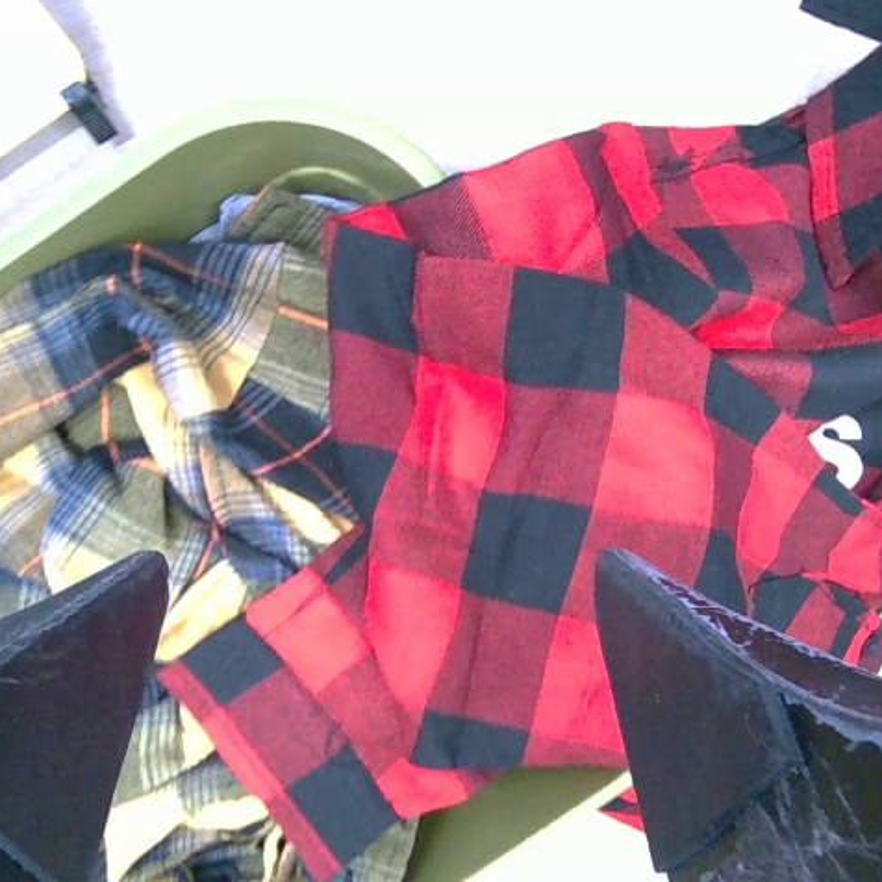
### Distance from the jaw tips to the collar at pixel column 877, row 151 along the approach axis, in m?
0.204 metres.

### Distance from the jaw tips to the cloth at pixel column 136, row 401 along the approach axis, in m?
0.111 metres.

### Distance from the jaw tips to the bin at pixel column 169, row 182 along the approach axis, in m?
0.158 metres.

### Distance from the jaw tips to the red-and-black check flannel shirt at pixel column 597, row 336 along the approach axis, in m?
0.097 metres.

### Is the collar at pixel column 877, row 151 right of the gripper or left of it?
Right.

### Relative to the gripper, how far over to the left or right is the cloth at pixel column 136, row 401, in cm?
9.6 centimetres to the left.

